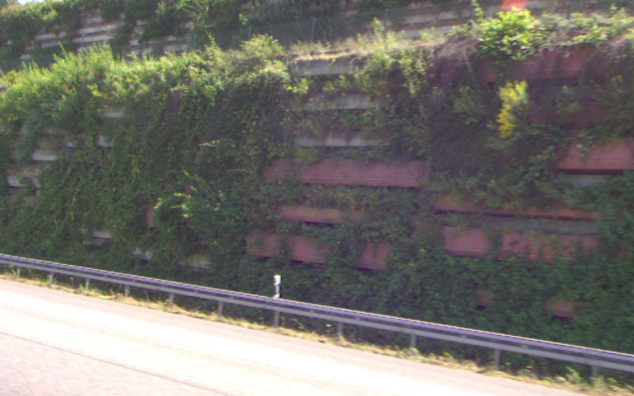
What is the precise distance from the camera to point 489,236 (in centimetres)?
1628

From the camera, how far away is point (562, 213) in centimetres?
1568

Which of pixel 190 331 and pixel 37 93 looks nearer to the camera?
pixel 190 331

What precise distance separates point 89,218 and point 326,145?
11116 mm

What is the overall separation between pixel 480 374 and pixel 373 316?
16.5 ft

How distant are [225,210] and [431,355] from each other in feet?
31.7

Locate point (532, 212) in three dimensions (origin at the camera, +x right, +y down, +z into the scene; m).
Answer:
(5.72, 0.36, 16.15)

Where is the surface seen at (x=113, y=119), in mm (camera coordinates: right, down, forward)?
(-8551, -3123, 27558)

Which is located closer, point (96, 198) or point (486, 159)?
point (486, 159)

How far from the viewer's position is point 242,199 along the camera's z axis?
21683 mm

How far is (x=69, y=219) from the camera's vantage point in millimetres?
26346

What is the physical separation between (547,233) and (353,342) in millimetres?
5714

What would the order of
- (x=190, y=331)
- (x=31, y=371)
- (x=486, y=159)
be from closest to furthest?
(x=31, y=371)
(x=190, y=331)
(x=486, y=159)

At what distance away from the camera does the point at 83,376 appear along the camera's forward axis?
7304 millimetres

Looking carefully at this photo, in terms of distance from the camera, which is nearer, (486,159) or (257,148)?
(486,159)

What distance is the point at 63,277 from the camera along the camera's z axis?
23805 mm

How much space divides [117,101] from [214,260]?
31.5 ft

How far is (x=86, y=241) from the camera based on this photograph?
2569 centimetres

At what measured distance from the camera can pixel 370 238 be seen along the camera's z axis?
1850cm

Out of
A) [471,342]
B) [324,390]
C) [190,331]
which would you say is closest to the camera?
[324,390]

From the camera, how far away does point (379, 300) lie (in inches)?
683

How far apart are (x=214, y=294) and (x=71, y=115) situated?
15.0m

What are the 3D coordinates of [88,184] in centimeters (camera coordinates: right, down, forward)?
(-927, -48, 2623)
